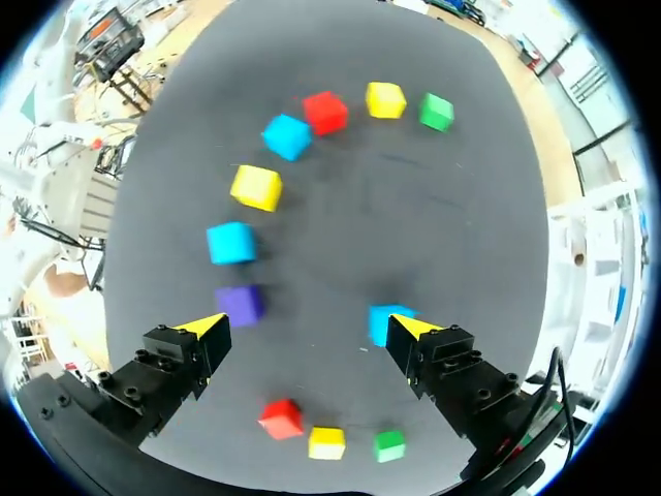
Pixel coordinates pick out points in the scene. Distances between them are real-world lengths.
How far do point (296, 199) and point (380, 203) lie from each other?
0.263 ft

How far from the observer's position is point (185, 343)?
2.38 inches

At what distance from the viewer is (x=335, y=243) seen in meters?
0.20

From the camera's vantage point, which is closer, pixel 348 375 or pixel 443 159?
pixel 348 375

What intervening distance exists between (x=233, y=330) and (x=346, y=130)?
0.772 feet

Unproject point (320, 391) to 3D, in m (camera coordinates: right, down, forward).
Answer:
(0.004, 0.152, 0.183)

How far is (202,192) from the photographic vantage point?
8.10 inches

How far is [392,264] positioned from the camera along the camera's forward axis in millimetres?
197

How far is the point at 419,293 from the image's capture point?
19.3 cm

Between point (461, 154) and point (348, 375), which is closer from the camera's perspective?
point (348, 375)

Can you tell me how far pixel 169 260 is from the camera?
7.83 inches

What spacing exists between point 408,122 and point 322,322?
238mm

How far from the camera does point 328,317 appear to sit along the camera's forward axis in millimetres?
192

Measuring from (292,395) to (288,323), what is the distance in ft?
0.27

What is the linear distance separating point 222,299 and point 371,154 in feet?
0.65

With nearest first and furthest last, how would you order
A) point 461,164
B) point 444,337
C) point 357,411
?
point 444,337, point 357,411, point 461,164

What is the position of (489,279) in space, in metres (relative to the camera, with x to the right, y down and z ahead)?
(0.200, 0.045, 0.192)

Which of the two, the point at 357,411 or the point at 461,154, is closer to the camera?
the point at 357,411

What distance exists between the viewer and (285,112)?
0.703ft

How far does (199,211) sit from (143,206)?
95 mm

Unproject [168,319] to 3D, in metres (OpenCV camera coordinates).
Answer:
(-0.165, 0.088, 0.192)

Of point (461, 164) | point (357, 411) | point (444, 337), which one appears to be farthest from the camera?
point (461, 164)

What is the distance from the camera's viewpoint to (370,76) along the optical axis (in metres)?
0.22
